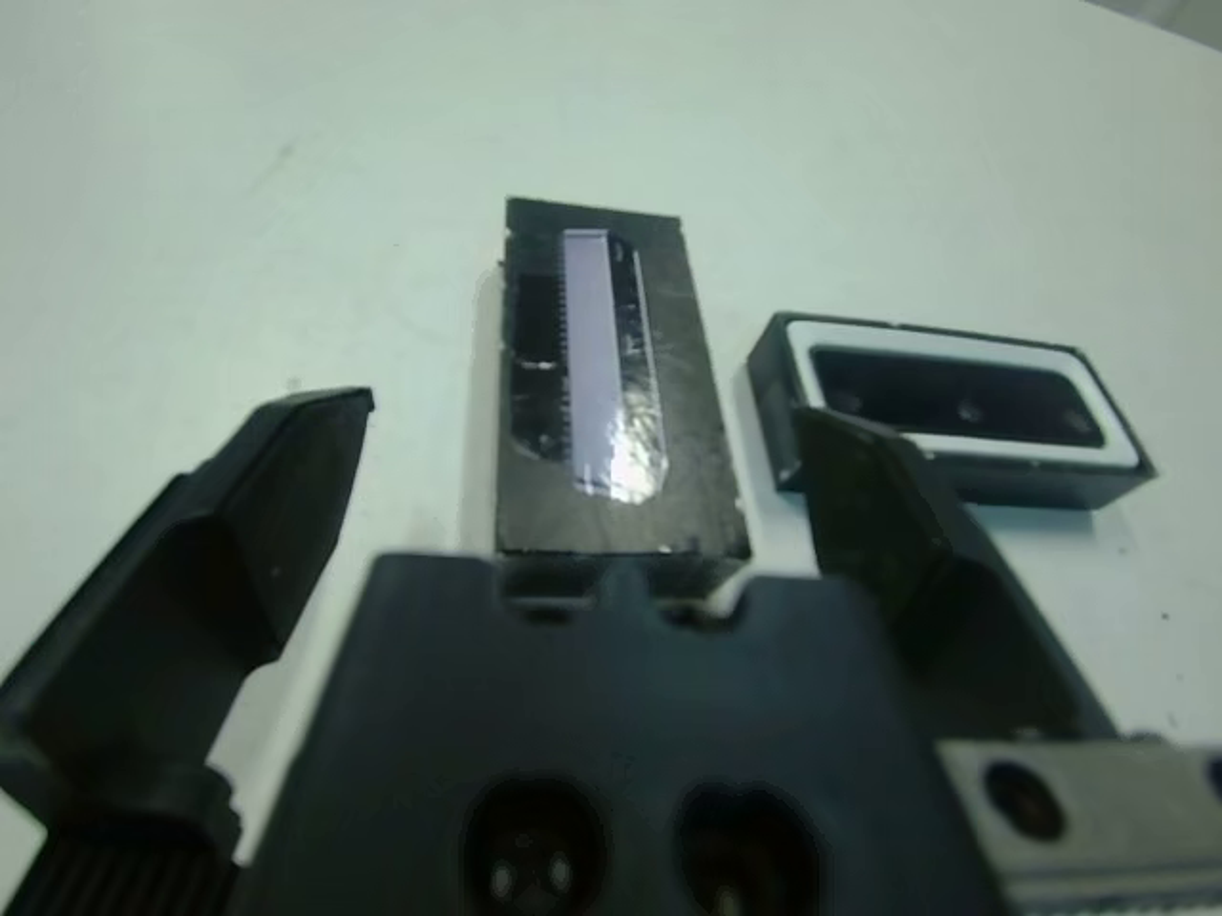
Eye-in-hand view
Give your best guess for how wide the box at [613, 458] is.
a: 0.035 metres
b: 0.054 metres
b
